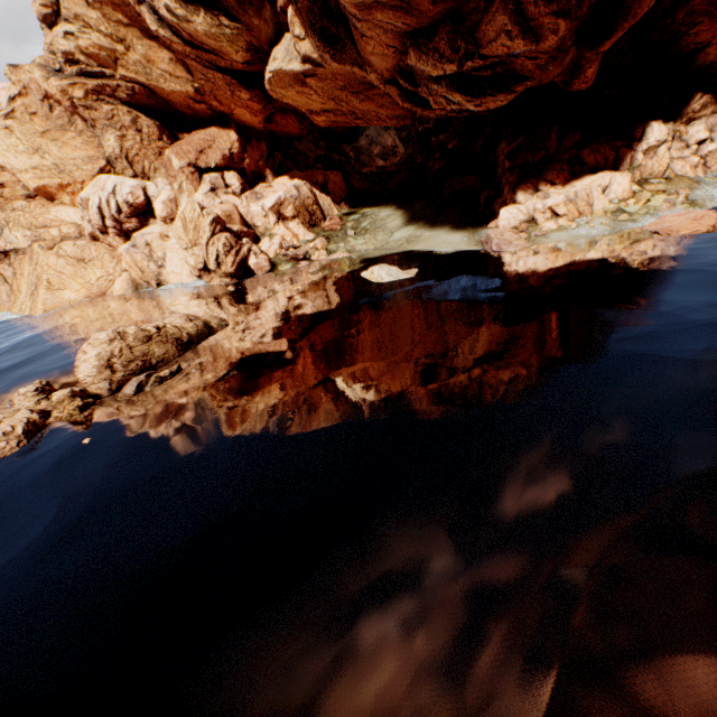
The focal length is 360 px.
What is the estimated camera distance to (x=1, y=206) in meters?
52.5

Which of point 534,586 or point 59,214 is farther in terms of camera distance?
point 59,214

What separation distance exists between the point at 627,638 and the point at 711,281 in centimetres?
1766

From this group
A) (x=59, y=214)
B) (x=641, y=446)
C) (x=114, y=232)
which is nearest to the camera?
(x=641, y=446)

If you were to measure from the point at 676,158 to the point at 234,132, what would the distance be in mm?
47436

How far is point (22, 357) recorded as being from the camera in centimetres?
2720

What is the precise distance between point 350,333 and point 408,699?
49.7ft

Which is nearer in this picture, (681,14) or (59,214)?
(681,14)

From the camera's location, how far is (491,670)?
18.2 feet

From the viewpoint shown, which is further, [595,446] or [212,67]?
[212,67]

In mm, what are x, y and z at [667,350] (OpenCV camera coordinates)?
(10472, -285, 12164)

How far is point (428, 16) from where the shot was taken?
22.3 m

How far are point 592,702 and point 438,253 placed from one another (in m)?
30.2

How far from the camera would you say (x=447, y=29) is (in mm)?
23172

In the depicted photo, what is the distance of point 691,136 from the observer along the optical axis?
3056 cm

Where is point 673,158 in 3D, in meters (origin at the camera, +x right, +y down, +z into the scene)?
(27.48, -17.42, 31.23)

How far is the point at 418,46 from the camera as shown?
80.2 ft

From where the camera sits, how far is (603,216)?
28438 mm

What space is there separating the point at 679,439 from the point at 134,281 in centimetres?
5210

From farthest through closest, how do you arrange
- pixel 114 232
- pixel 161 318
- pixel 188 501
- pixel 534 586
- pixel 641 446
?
pixel 114 232 > pixel 161 318 > pixel 188 501 > pixel 641 446 > pixel 534 586

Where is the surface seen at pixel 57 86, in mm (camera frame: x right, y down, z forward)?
(-36106, -32610, 43031)

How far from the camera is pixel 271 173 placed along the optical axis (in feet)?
168

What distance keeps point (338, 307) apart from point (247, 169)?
35502 mm
